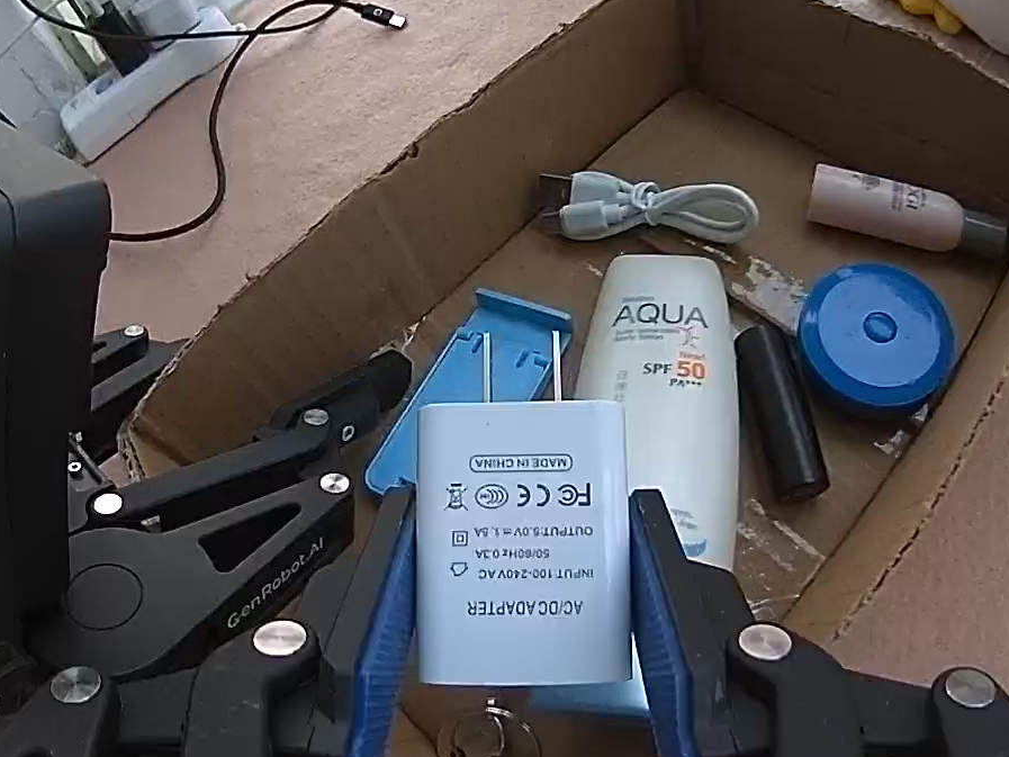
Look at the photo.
Swinging the camera to the left, is the black cylinder located at (771, 388) lost from view later or earlier than the middle of the current shot? earlier
In a camera frame with z pointing forward, is the z-offset from the white charger to the black cylinder located at (771, 388) positive or negative? positive
After a pan to centre the cardboard box located at (701, 73) that goes twice as far as needed, on which side of centre does the cardboard box located at (701, 73) end up, left or right? left
Does the part of the cardboard box located at (701, 73) lie within pixel columns width / 2 to width? yes
A robot reported the black cylinder located at (771, 388) as the more distant object compared with the white charger. Was that report accurate? yes
Suppose someone exchanges the positions of the black cylinder located at (771, 388) and the white charger; where would the white charger sit relative to the black cylinder located at (771, 388) in the photo, left or right? right
